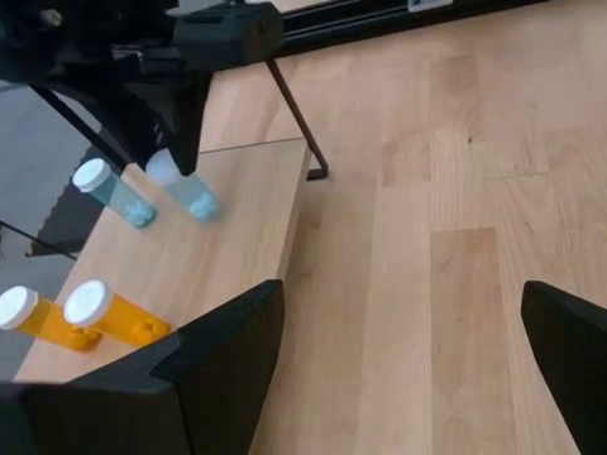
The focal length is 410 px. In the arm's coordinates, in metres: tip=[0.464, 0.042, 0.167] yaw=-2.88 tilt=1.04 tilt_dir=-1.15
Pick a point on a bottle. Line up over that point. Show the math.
Bottle: at (96, 181)
Where the gripper would land: (458, 435)
Gap right in the image ≈ -0.230 m
Gap up in the image ≈ 0.159 m
Image right, in the arm's axes = (cos(yaw), sin(yaw)) = (cos(-2.88), sin(-2.88)) = (-0.966, -0.259)
Image up, in the arm's axes = (-sin(yaw), cos(yaw)) = (0.259, -0.966)
Move = gap right × image right + gap up × image up = -0.230 × (-0.966, -0.259) + 0.159 × (0.259, -0.966) = (0.263, -0.094) m
Goal = tip + move = (0.464, 0.042) + (0.263, -0.094) = (0.727, -0.052) m
Length of the move = √(0.263² + (-0.094)²) = 0.279 m
Lined up already (within 0.02 m)? 0.279 ≥ 0.02, so no
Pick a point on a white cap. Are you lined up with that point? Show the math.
White cap: at (12, 309)
Where the gripper would land: (458, 435)
Gap right in the image ≈ -0.245 m
Gap up in the image ≈ 0.059 m
Image right, in the arm's axes = (cos(yaw), sin(yaw)) = (cos(-2.88), sin(-2.88)) = (-0.966, -0.259)
Image up, in the arm's axes = (-sin(yaw), cos(yaw)) = (0.259, -0.966)
Move = gap right × image right + gap up × image up = -0.245 × (-0.966, -0.259) + 0.059 × (0.259, -0.966) = (0.252, 0.006) m
Goal = tip + move = (0.464, 0.042) + (0.252, 0.006) = (0.716, 0.048) m
Length of the move = √(0.252² + 0.006²) = 0.252 m
Lined up (within 0.02 m)? 0.252 ≥ 0.02, so no
